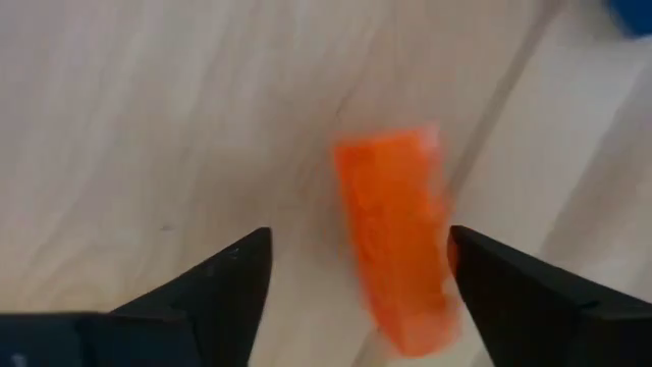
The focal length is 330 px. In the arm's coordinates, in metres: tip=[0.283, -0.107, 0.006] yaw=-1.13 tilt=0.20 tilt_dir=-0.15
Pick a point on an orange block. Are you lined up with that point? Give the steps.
Orange block: pixel (397, 240)
Where the gripper would land: (351, 230)
Offset right in the picture: about 0.010 m
Offset up in the picture: about 0.004 m
Picture right, in the arm's axes = (cos(yaw), sin(yaw)) = (cos(-1.13), sin(-1.13)) = (0.427, -0.904)
Picture up, in the arm's axes = (-sin(yaw), cos(yaw)) = (0.904, 0.427)
Move = offset right * picture right + offset up * picture up = 0.010 * (0.427, -0.904) + 0.004 * (0.904, 0.427) = (0.008, -0.007) m
New position = tip + move = (0.283, -0.107) + (0.008, -0.007) = (0.291, -0.114) m
Length of the move = sqrt(0.008^2 + (-0.007)^2) = 0.011 m
Lined up (within 0.02 m)? 0.011 < 0.02, so yes
